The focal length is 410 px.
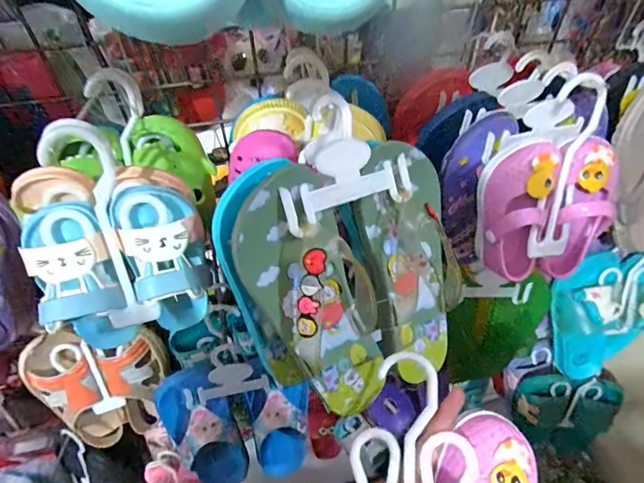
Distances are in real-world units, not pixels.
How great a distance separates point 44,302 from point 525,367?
0.82 metres

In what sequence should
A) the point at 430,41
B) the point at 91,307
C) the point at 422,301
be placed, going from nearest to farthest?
the point at 91,307 → the point at 422,301 → the point at 430,41

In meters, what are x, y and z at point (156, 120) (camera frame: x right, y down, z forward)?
(-0.156, -0.114, 0.383)

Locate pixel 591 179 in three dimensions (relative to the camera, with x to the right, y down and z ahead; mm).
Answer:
(234, -54, 352)

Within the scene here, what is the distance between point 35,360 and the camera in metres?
0.50

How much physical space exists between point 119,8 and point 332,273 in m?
0.22

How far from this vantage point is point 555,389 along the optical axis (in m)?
0.75

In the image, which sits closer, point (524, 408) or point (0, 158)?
point (0, 158)

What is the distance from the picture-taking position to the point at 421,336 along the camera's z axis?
0.36 metres

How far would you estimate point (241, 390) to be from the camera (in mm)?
479

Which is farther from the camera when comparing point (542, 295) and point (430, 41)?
point (542, 295)

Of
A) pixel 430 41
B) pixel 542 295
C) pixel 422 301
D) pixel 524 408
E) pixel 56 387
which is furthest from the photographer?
pixel 524 408

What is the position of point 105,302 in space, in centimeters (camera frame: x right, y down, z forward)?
(-17.2, 4.8, 32.1)

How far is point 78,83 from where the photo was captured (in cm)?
42.5

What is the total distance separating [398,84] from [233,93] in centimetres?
20.0

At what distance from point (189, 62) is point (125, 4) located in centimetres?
33.2

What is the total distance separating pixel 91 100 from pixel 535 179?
1.439 feet

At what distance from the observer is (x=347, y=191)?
30.6cm

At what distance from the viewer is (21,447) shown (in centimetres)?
70.7

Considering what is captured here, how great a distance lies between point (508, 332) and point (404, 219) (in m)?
0.37

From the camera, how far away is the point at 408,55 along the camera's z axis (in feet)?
1.52

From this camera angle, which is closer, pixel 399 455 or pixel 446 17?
pixel 399 455

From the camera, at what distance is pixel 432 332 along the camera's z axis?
369 millimetres
